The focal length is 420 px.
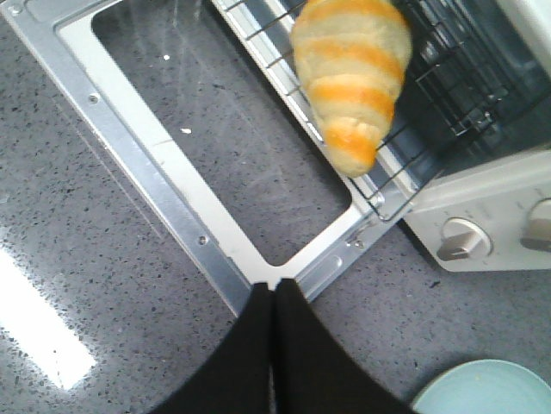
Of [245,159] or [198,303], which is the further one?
[245,159]

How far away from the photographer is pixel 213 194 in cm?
30.4

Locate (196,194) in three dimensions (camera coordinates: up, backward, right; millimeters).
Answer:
(2, -300, -54)

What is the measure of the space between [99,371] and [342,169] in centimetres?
21.1

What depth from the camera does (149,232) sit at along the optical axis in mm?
316

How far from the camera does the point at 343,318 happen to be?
348 millimetres

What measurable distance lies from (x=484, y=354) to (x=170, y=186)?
0.314m

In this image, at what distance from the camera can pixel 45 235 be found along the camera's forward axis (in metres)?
0.293

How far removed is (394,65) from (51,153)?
0.241 metres

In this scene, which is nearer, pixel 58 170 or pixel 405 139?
pixel 58 170

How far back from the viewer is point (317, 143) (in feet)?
1.098

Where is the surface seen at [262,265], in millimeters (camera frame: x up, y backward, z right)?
(-49, -307, -8)

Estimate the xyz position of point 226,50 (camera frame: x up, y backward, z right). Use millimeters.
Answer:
(124, -361, -39)

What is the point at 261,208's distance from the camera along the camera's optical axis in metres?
0.343

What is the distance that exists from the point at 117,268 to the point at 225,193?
0.096m

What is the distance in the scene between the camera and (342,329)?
346 millimetres

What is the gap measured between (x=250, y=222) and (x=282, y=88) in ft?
0.357

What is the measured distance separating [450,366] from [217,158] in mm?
269

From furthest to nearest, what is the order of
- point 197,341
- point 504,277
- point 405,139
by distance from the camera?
point 504,277 > point 405,139 > point 197,341

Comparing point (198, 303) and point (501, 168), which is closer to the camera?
point (501, 168)

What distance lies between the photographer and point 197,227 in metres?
0.296

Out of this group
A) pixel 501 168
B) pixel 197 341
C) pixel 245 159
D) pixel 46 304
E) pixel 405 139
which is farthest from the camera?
pixel 405 139

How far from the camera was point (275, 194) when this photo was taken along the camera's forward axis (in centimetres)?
35.0
